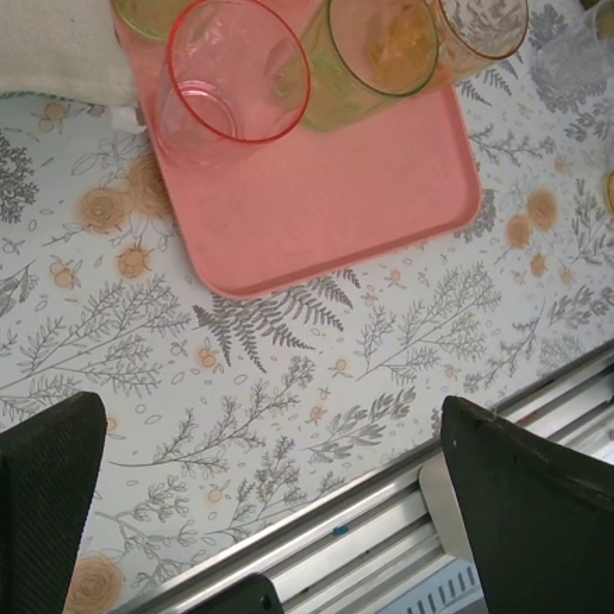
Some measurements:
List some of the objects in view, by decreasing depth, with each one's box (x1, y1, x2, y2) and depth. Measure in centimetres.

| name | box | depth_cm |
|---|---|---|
| clear drinking glass | [302, 0, 438, 131] | 43.1 |
| pink tray | [113, 11, 481, 299] | 41.4 |
| clear drinking glass | [432, 0, 529, 87] | 40.3 |
| pink drinking glass | [154, 0, 310, 168] | 39.0 |

